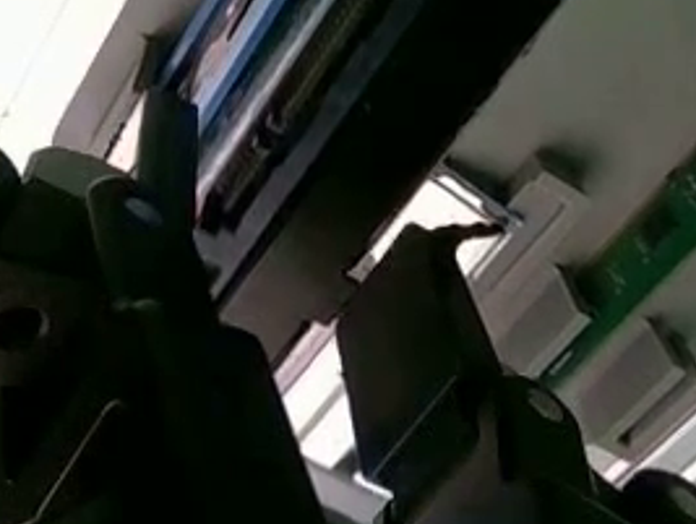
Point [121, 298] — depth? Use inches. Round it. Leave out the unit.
4
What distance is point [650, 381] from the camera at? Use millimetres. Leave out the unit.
313
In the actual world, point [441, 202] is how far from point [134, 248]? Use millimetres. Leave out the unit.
193
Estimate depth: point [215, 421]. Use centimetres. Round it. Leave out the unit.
8
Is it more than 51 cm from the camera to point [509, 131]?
no
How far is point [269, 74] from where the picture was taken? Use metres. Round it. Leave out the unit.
0.14
